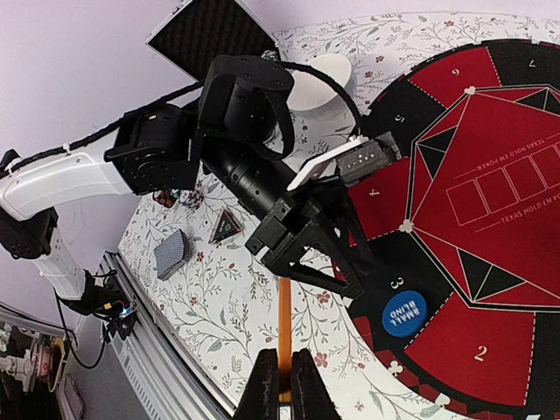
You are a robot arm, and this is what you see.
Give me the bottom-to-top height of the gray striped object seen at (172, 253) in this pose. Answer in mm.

28 mm

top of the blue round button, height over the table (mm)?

20 mm

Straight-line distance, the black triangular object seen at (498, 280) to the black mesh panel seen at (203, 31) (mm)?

648 mm

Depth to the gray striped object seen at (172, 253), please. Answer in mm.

504 mm

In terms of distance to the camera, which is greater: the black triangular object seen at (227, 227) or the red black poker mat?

the black triangular object

